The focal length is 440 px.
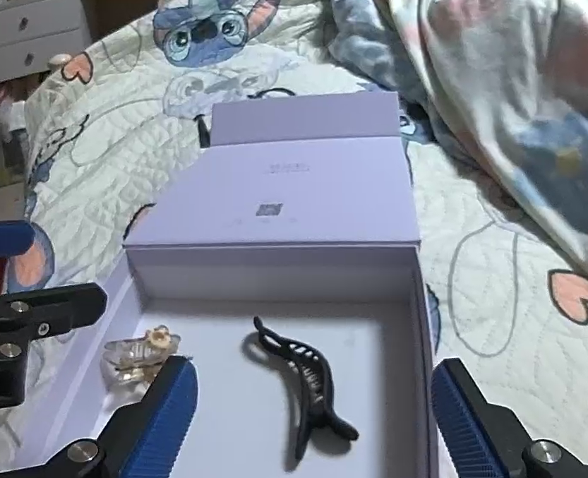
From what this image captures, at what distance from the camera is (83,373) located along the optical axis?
0.258m

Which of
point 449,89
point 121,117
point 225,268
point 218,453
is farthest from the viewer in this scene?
point 121,117

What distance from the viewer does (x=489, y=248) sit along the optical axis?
349 millimetres

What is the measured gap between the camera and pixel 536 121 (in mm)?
388

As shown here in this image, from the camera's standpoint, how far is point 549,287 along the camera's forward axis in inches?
12.22

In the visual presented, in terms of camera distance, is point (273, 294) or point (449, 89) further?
point (449, 89)

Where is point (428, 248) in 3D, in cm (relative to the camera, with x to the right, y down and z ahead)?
(11.3, 0.8, 35.5)

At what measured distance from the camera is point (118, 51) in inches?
25.21

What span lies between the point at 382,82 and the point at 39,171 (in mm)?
494

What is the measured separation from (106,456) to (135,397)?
22.5cm

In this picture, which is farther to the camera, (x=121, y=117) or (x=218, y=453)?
(x=121, y=117)

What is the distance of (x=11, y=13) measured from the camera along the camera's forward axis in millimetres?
1082

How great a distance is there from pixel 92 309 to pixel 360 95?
1.309 ft

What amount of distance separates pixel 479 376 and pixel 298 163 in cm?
25.9

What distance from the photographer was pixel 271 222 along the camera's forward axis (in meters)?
0.323

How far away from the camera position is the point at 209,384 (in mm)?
281

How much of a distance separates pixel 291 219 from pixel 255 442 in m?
0.160

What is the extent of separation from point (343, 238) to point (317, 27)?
61.7 cm

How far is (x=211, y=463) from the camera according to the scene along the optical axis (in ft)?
0.771

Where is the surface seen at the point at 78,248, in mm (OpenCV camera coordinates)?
(-210, 9, 387)

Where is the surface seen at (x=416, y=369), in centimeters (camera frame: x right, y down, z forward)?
(7.9, 8.5, 26.7)

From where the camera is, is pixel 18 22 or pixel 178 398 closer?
pixel 178 398

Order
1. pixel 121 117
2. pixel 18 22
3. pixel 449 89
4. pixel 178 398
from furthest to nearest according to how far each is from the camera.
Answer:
pixel 18 22 → pixel 121 117 → pixel 449 89 → pixel 178 398
